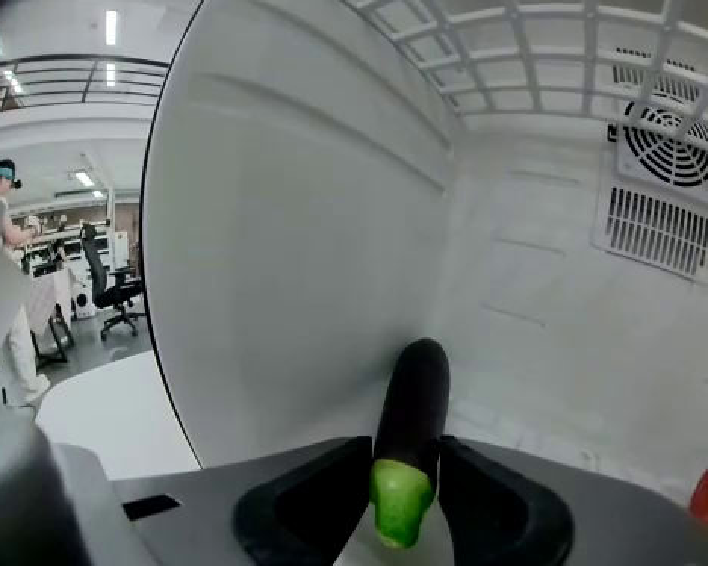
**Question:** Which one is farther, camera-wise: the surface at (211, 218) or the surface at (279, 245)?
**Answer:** The surface at (279, 245) is the more distant one.

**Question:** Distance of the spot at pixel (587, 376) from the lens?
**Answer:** 108 mm, roughly.

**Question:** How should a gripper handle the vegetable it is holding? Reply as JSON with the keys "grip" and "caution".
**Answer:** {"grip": "hold it firmly but gently between both fingers", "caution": "avoid squeezing hard, as that could bruise it if it is real"}

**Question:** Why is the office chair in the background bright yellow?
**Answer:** The office chair in the background is actually black, not yellow.

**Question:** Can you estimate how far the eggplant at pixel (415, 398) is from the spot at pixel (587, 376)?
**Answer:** Looks like 149 mm.

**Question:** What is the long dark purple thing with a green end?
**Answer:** It is an eggplant.

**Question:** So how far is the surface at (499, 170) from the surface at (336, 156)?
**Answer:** Roughly 144 mm in a straight line.

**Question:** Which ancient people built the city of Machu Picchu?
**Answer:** The Inca

